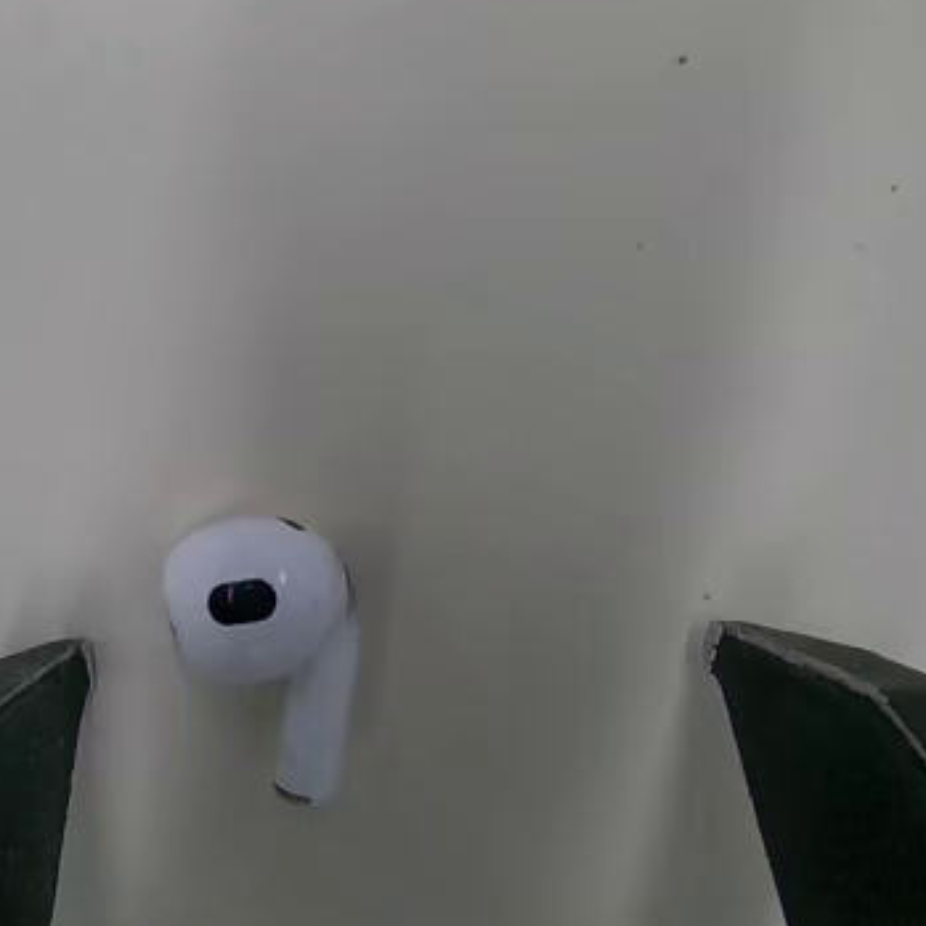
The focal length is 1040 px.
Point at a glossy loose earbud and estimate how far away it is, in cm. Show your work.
Location: (256, 608)
Opposite edges: (206, 677), (360, 638)
Size in pixels = √((360 − 206)² + (677 − 638)²) = 159 px
True size ≈ 1.6 cm
Distance = focal length × true size ÷ size in pixels = 1040 × 1.6 ÷ 159 = 10.5 cm
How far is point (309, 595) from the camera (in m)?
0.098
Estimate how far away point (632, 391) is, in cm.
9.9
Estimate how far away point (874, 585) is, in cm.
10.6
